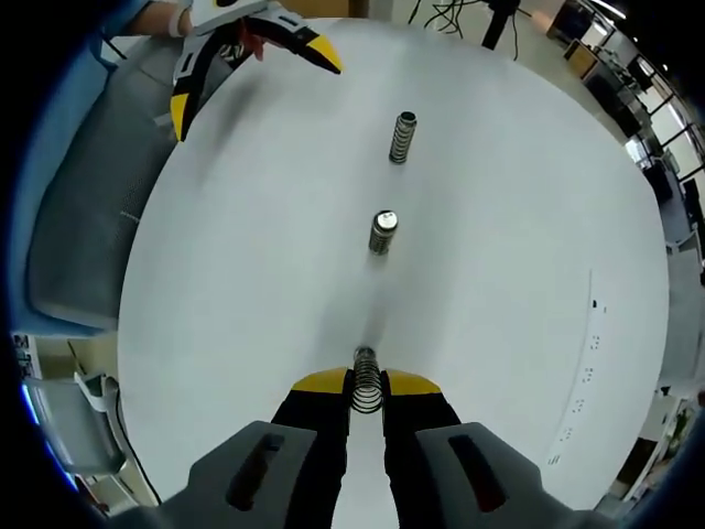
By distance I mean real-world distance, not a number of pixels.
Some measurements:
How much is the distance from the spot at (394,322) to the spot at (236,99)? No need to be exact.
335 mm
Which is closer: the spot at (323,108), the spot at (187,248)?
the spot at (187,248)
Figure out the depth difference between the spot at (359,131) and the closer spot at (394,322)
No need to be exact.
29 mm
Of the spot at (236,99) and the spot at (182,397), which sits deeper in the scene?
the spot at (236,99)
